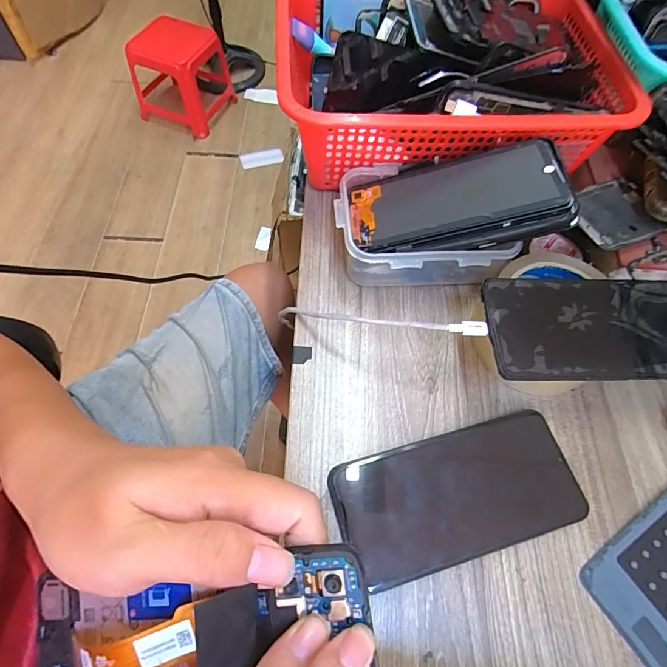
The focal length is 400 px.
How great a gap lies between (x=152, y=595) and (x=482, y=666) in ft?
0.621

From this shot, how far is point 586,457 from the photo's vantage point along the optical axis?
284 millimetres

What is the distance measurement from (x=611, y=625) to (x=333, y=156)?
1.243 feet

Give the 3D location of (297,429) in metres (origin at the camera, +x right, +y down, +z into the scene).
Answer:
(-0.025, 0.069, 0.284)

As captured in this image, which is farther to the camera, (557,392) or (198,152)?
(198,152)

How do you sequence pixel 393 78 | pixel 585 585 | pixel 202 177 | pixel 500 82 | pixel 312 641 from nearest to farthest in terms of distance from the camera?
pixel 312 641 → pixel 585 585 → pixel 500 82 → pixel 393 78 → pixel 202 177

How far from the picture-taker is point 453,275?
336 mm

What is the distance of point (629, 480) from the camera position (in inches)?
10.99

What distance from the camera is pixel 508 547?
25.4cm

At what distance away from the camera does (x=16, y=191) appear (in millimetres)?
1367

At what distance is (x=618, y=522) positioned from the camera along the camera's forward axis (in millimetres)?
265

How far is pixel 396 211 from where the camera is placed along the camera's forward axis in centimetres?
31.0

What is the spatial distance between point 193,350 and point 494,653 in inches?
15.92

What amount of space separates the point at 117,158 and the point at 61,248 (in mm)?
455

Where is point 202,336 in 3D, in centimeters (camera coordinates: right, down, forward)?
(-16.6, 0.3, 50.5)

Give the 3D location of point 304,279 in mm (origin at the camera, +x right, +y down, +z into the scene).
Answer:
(-25, -46, 343)

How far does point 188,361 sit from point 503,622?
1.282 feet

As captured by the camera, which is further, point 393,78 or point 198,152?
point 198,152

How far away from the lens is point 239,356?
518 millimetres

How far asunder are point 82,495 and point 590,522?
29.9 cm

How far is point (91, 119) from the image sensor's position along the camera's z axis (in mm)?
1622

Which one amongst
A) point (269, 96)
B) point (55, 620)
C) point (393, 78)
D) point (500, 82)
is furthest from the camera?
point (269, 96)
